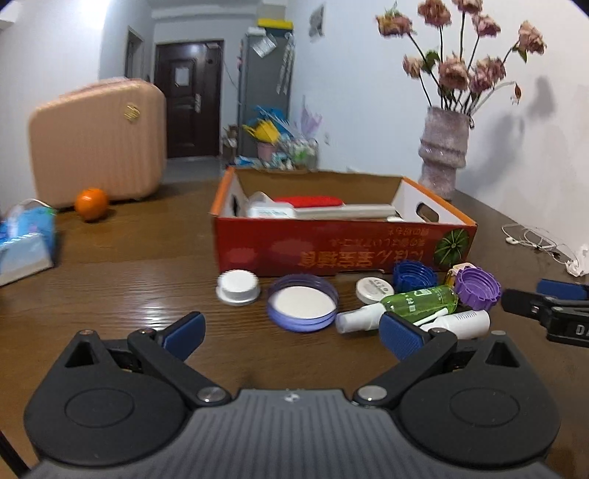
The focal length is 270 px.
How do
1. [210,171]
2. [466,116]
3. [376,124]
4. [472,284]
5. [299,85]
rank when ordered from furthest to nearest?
[210,171]
[299,85]
[376,124]
[466,116]
[472,284]

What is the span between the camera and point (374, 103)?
1.30 m

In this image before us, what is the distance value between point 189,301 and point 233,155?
379.9cm

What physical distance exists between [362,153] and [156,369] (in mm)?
1597

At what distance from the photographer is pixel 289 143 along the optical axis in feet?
7.04

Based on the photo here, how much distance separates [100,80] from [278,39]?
195.5cm

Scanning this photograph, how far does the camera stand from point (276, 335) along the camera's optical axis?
23.0 centimetres

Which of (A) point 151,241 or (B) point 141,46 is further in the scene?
(B) point 141,46

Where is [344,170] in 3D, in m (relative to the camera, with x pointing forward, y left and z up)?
(1.722, -0.334, 0.493)

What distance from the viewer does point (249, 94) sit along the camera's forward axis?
270.2cm

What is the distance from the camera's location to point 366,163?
1.46 m

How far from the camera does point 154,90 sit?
16.37 inches

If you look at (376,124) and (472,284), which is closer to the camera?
(472,284)

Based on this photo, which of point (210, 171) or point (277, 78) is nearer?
point (277, 78)

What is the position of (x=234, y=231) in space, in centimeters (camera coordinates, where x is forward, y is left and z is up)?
(26.9, 5.8, 1.4)

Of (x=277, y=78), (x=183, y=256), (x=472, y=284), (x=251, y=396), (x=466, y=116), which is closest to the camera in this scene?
(x=251, y=396)

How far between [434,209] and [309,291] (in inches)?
10.97

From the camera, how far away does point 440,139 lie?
588mm

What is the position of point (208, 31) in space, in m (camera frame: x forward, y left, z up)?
(3.413, 1.431, 3.620)

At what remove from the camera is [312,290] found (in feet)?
0.88

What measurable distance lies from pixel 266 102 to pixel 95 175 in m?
2.79

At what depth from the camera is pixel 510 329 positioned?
23.5cm

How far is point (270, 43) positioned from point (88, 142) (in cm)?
291.6
